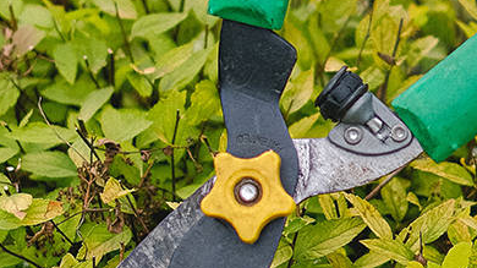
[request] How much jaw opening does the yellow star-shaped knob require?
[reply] Around 44 mm.
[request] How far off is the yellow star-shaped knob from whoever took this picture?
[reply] Around 612 mm.
